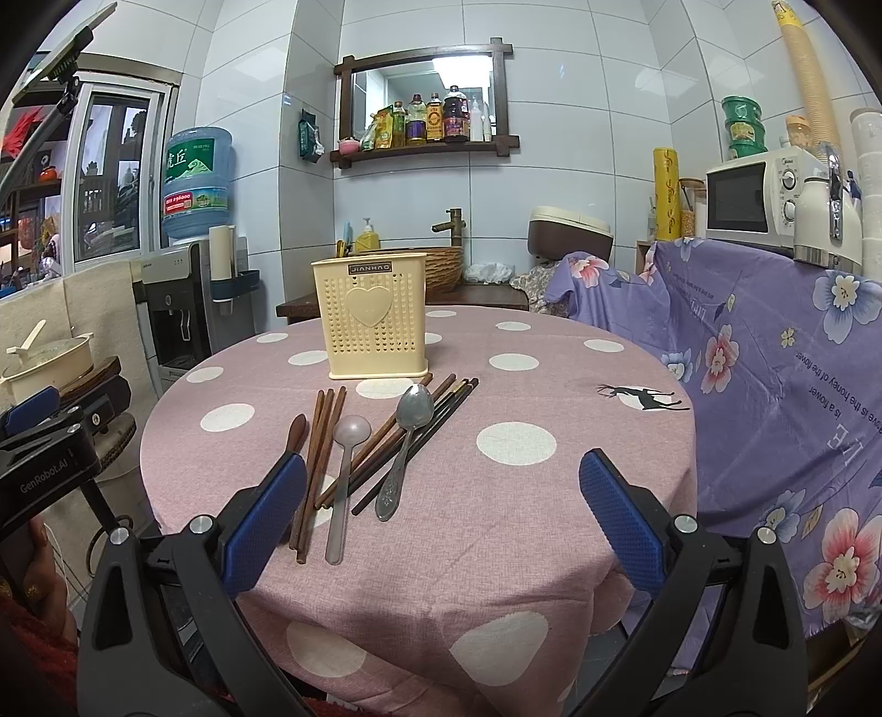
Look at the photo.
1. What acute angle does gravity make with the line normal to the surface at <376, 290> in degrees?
90
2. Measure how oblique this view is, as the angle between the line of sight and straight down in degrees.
70
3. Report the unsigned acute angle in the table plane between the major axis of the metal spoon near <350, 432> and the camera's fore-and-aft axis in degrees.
1
